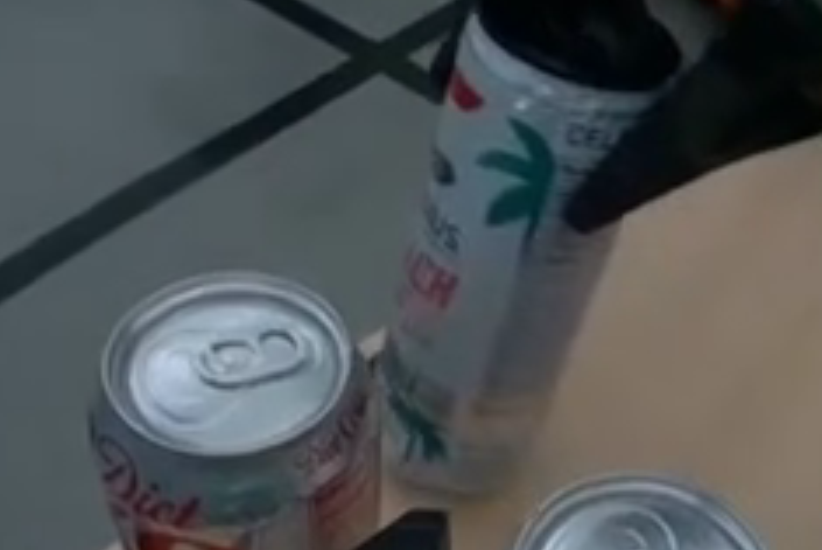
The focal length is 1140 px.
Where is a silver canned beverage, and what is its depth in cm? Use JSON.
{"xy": [232, 415], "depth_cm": 24.0}
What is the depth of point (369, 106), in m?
2.124
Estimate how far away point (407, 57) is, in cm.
223.5
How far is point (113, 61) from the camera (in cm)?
211.2
